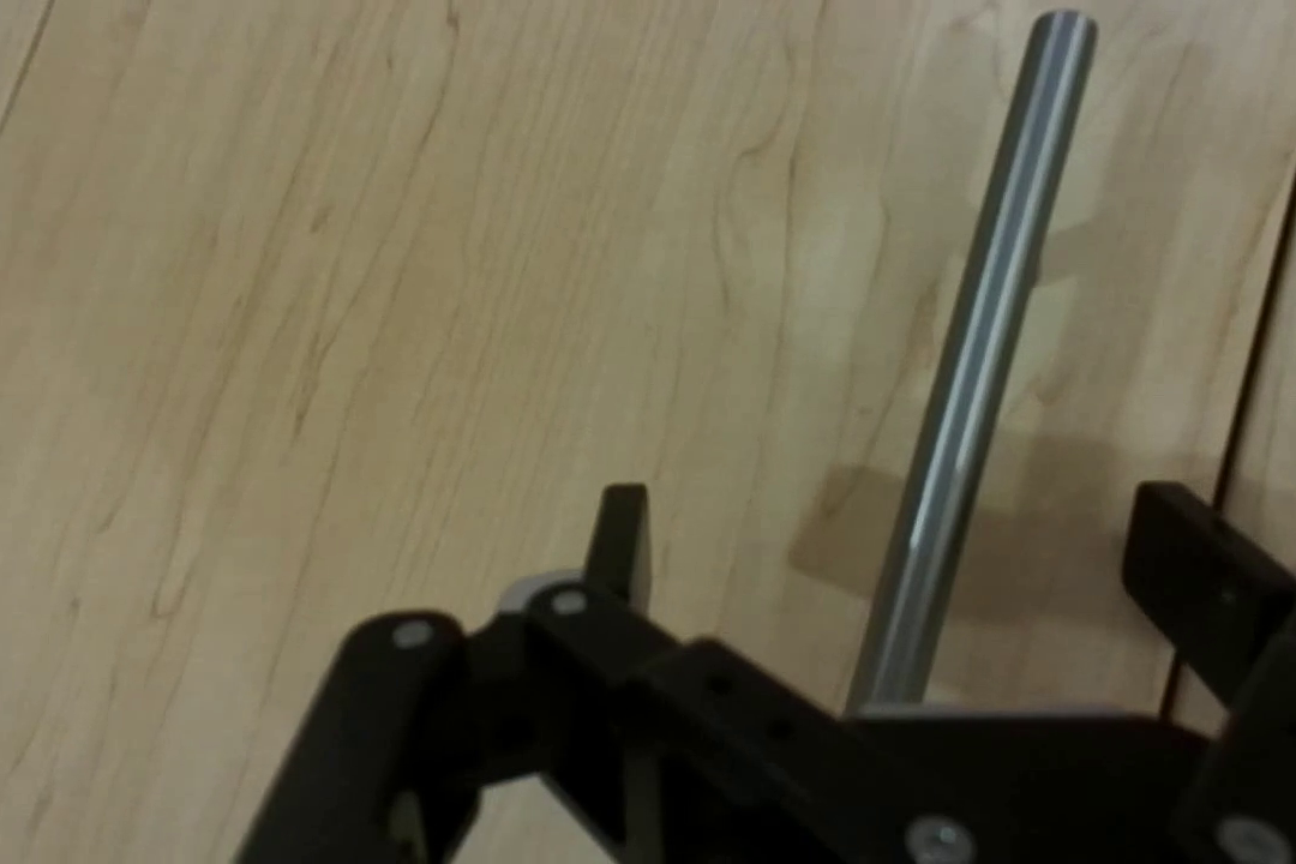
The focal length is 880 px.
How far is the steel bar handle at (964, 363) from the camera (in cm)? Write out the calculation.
True size ≈ 1.1 cm
Opposite edges: (941, 357), (1007, 375)
Size in the image = √((1007 - 941)² + (375 - 357)²) = 68 px
Distance = focal length · true size / size in the image = 880 · 1.1 / 68 = 14.2 cm
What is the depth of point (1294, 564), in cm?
16.1
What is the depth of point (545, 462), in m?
0.206
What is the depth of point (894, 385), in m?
0.183
